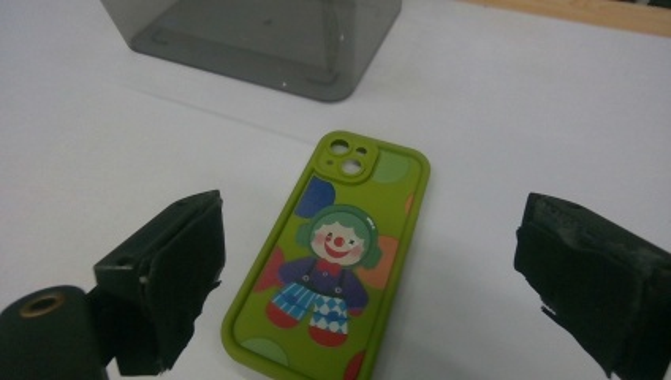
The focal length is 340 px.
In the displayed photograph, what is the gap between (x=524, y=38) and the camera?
0.308 meters

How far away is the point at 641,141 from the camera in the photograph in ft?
0.784

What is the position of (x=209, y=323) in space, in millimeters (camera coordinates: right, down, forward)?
(-65, 70, 179)

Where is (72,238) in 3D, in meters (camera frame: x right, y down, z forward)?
(-0.161, 0.029, 0.209)

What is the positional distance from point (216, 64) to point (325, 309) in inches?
8.54

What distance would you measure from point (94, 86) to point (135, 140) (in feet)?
0.273

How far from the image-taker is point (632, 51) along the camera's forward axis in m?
0.294

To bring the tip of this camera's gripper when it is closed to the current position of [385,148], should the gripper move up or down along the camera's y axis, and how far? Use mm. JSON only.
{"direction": "up", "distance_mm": 36}

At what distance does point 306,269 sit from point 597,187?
193 mm

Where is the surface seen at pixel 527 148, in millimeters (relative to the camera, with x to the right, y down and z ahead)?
(135, -30, 239)

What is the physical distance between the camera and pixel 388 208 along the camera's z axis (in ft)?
0.669

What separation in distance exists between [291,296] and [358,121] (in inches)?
5.49

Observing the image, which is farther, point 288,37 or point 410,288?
point 288,37

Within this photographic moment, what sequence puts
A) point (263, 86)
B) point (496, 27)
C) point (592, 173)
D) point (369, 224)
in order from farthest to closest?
point (496, 27), point (263, 86), point (592, 173), point (369, 224)

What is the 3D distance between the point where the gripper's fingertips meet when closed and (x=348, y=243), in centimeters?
8.2

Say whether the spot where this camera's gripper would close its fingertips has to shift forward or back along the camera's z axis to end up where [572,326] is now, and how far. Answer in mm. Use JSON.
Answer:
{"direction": "back", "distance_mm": 39}

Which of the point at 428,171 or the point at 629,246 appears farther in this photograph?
the point at 428,171

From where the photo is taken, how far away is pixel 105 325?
61 millimetres

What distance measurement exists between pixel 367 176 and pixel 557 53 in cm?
22.1

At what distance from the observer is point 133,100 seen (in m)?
0.277

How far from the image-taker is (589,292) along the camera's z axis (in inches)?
2.68

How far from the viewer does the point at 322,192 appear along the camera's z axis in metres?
0.211

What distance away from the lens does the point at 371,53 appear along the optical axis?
28.1 centimetres

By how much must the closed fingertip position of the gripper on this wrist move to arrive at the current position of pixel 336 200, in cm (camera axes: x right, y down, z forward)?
(-0.8, -0.2, 9.5)

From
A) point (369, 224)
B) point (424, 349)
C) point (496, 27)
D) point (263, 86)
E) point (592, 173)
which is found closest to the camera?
point (424, 349)

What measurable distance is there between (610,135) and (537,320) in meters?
0.156

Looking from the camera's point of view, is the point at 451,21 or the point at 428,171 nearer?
the point at 428,171
